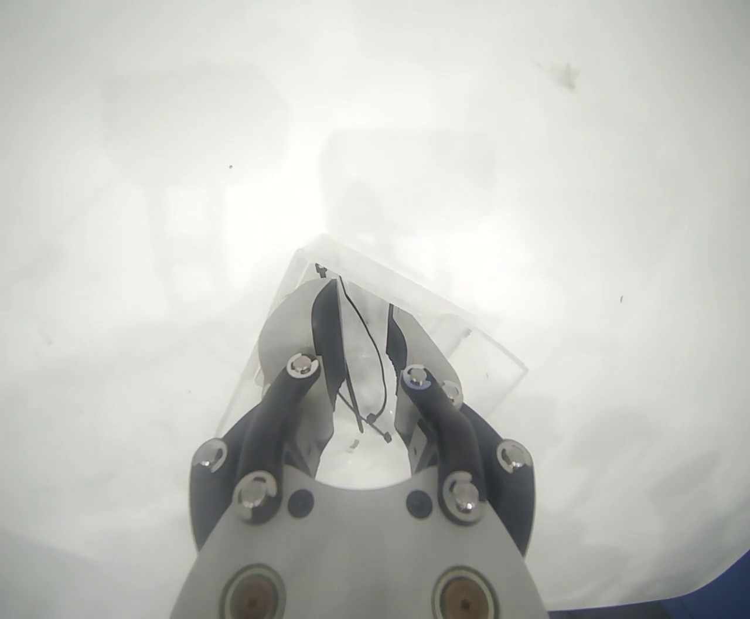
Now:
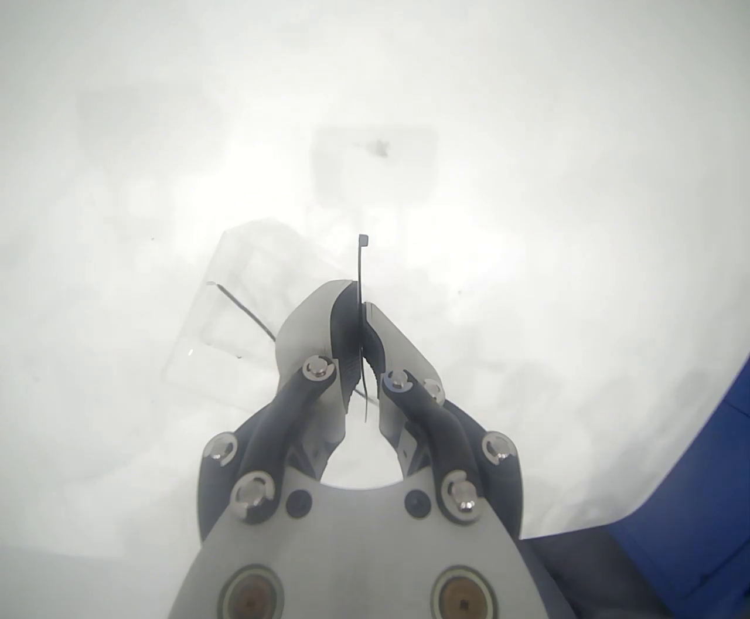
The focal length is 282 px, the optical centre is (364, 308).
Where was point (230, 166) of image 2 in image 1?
[357, 72]
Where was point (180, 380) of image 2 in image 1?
[230, 368]
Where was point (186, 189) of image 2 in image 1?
[290, 99]
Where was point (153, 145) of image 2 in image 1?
[258, 32]
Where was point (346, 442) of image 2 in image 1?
hidden
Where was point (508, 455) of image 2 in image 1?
on the gripper
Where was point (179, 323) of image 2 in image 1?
[244, 291]
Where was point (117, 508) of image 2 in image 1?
[125, 511]
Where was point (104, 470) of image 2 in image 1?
[116, 465]
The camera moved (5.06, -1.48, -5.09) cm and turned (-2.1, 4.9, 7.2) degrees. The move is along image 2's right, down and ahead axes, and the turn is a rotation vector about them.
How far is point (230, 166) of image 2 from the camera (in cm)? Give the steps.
Match in image 1: (357, 72)
Lens distortion: too large to triangulate
Depth by eye: about 15.1 cm
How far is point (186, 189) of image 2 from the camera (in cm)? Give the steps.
Match in image 1: (290, 99)
Lens distortion: too large to triangulate
Depth by eye: about 15.2 cm
